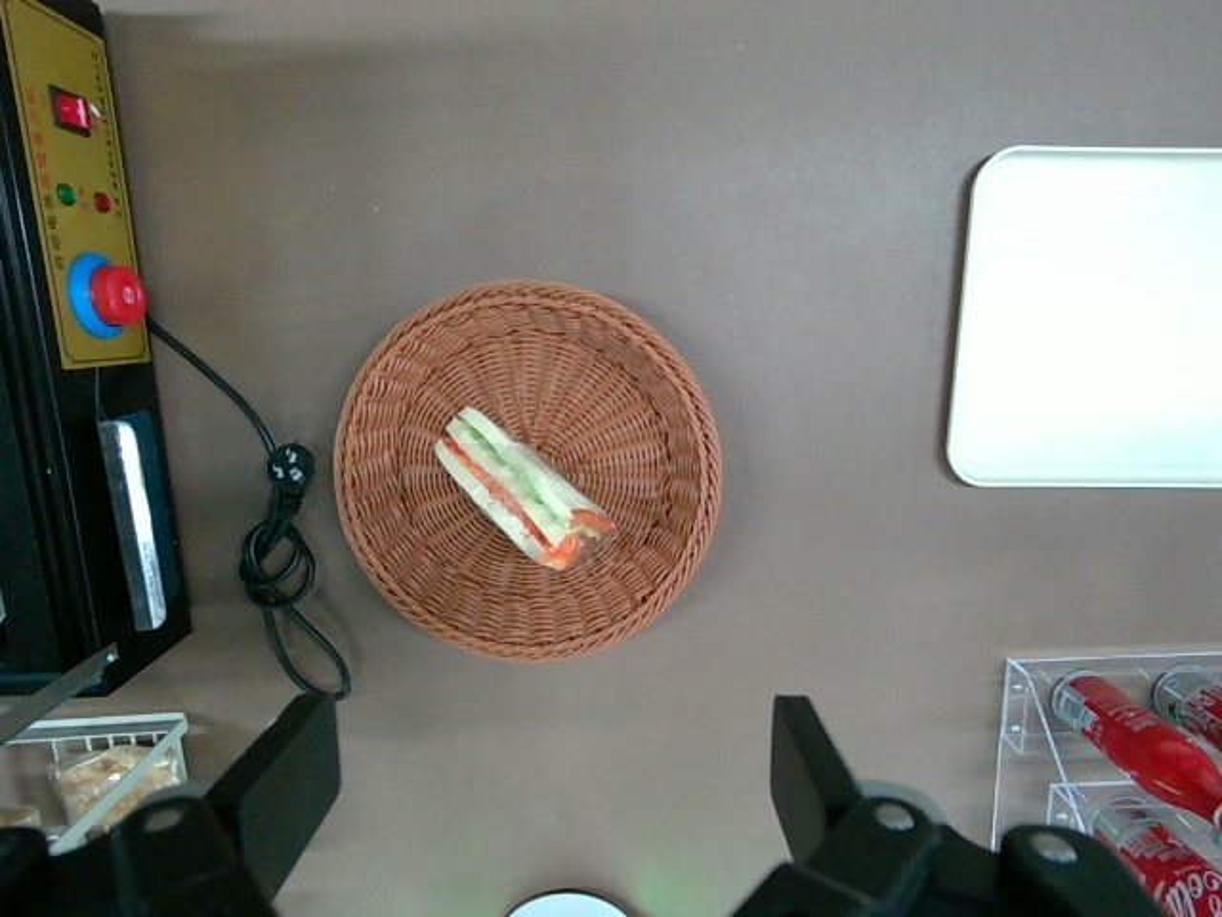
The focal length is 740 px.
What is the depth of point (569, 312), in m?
0.544
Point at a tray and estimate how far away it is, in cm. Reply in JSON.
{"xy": [1108, 325], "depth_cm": 59.3}
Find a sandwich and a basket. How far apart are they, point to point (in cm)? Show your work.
Sandwich: at (522, 488), depth: about 52.0 cm
Basket: at (638, 365), depth: about 56.9 cm
Gap in the image plane: about 12.4 cm
Depth gap = 56.9 - 52.0 = 4.9 cm
Straight-line distance = sqrt(gap in the image plane^2 + depth gap^2) = sqrt(12.4^2 + 4.9^2) = 13.3 cm
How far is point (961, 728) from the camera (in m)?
0.666
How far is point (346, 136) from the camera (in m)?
0.563
